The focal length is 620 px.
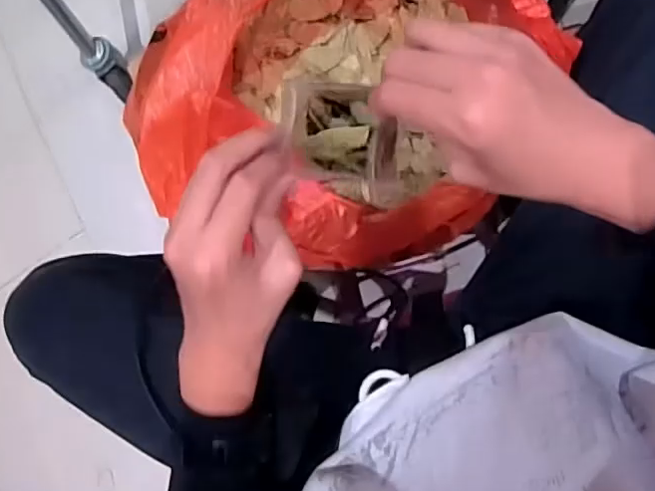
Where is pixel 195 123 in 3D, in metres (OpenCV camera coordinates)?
(-0.125, -0.116, 0.567)

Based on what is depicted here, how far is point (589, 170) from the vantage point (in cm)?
29.6

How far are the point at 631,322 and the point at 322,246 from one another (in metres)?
0.330

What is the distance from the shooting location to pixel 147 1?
3.638ft

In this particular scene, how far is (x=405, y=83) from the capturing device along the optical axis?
30.0 centimetres

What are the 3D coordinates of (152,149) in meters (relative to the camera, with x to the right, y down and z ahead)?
(-0.171, -0.093, 0.578)

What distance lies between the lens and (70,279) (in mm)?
539

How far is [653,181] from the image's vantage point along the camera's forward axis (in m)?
0.300

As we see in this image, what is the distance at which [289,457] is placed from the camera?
439 mm

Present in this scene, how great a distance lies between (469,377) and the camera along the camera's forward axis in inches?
16.15

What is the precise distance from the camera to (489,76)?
276mm

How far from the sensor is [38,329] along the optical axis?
53.4cm

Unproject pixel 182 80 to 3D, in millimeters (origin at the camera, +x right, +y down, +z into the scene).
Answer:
(-142, -161, 573)
